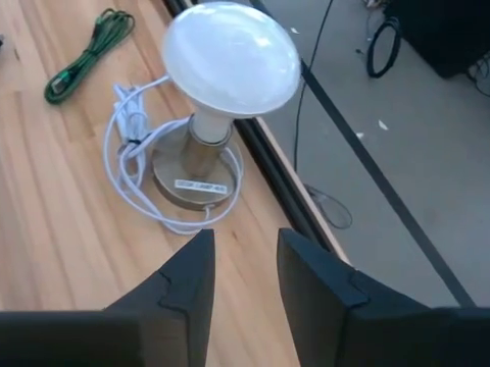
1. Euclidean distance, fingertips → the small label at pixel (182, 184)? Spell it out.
two hundred twenty-nine millimetres
